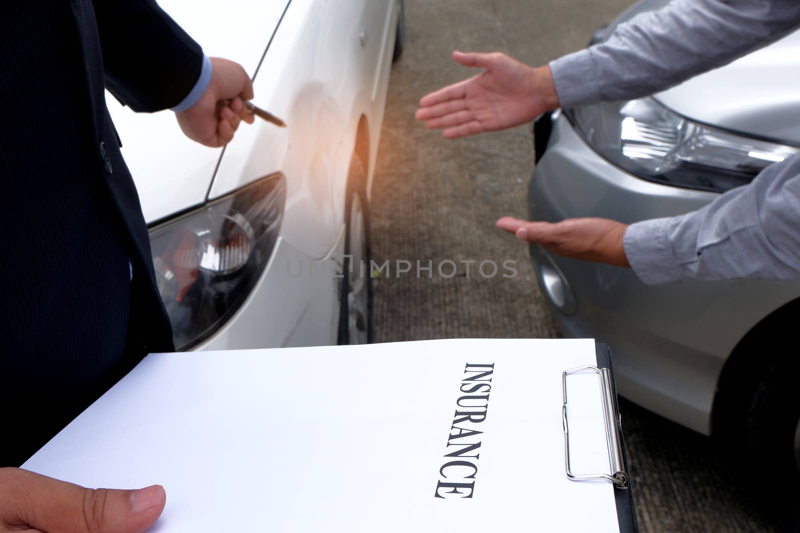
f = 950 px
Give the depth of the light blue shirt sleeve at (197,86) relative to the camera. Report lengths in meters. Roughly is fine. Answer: 1.4
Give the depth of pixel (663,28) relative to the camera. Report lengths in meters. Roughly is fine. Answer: 1.8
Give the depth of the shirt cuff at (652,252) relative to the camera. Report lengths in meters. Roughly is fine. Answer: 1.5
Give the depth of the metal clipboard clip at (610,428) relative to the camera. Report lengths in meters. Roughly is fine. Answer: 0.9
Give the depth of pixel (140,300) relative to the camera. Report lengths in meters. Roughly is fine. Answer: 1.1
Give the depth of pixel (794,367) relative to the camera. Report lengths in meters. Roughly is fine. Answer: 1.6
